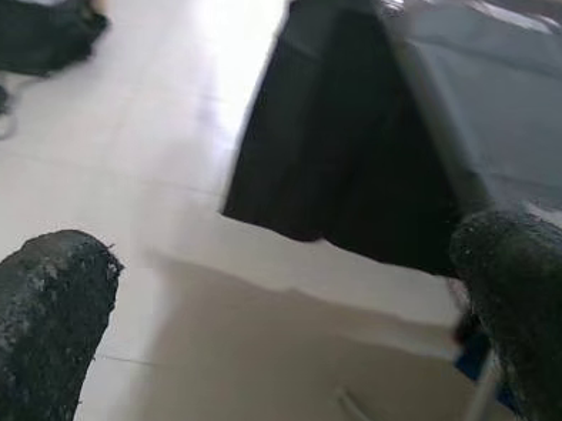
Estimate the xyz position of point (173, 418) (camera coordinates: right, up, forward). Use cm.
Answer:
(-16.5, -31.7, 88.0)

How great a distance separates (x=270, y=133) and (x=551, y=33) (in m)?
0.484

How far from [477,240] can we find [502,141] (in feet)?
0.855

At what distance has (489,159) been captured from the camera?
319 millimetres

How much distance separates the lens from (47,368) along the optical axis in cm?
7.3

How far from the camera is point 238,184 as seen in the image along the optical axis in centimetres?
106.9

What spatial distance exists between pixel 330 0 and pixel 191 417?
0.642 m

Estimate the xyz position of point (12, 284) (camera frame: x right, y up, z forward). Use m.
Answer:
(-0.035, -0.010, 0.074)

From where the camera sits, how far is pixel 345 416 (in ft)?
3.159

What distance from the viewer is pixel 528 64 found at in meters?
0.464

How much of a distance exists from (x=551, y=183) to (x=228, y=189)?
32.11 inches

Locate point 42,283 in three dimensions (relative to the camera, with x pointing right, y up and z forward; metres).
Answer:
(-0.032, -0.010, 0.075)

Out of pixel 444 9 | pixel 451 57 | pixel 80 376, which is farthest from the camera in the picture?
pixel 444 9

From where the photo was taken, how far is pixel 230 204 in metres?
1.111

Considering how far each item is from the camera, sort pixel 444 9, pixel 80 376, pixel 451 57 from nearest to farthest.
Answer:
pixel 80 376 < pixel 451 57 < pixel 444 9

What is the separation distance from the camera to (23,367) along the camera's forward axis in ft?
0.219

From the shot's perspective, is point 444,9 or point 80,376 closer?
point 80,376

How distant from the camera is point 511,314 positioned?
88mm

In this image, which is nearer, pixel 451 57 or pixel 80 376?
pixel 80 376

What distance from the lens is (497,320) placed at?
0.092m

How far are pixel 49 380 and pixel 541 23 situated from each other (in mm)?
616
